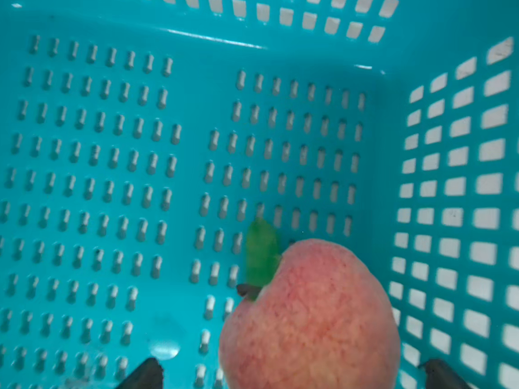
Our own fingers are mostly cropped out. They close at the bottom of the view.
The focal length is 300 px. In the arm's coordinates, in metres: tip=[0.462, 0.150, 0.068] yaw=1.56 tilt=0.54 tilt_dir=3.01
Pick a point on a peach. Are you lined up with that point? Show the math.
Peach: pixel (308, 347)
Spot straight below the gripper: (290, 377)
Offset right in the image ≈ 0.005 m
Offset up in the image ≈ 0.011 m
Image right, in the arm's axes = (cos(yaw), sin(yaw)) = (cos(1.56), sin(1.56)) = (0.011, 1.000)
Image up, in the arm's axes = (-sin(yaw), cos(yaw)) = (-1.000, 0.011)
Move = offset right × image right + offset up × image up = 0.005 × (0.011, 1.000) + 0.011 × (-1.000, 0.011) = (-0.011, 0.005) m
Target = tip + move = (0.462, 0.150) + (-0.011, 0.005) = (0.451, 0.155) m
Length of the move = √((-0.011)² + 0.005²) = 0.012 m
Lined up (within 0.02 m)? 0.012 < 0.02, so yes
